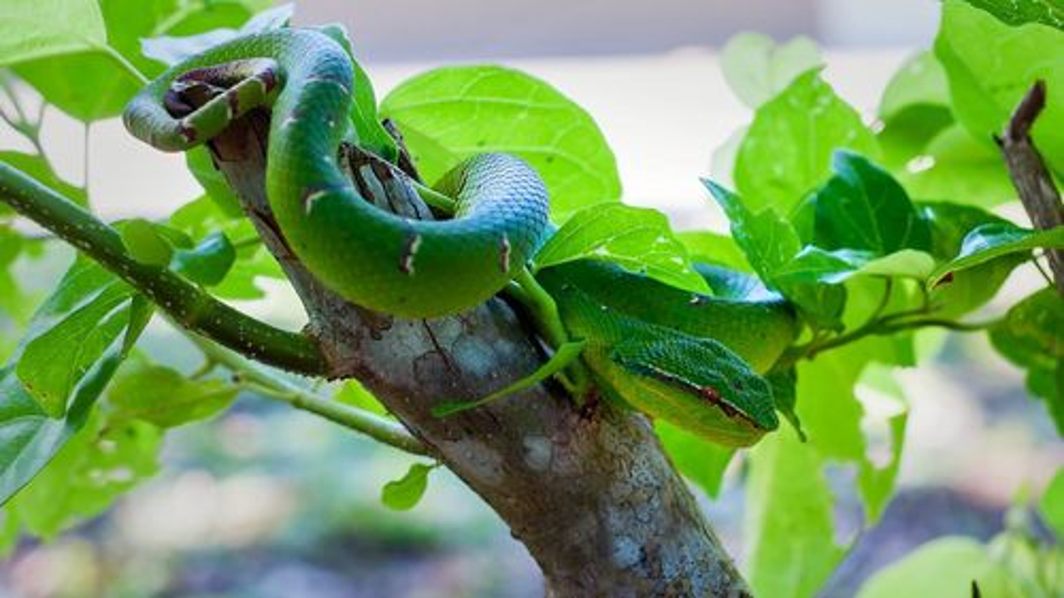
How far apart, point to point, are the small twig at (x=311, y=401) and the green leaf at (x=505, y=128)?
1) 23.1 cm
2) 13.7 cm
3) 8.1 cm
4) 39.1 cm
3
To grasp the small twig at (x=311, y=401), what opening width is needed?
0.4 cm
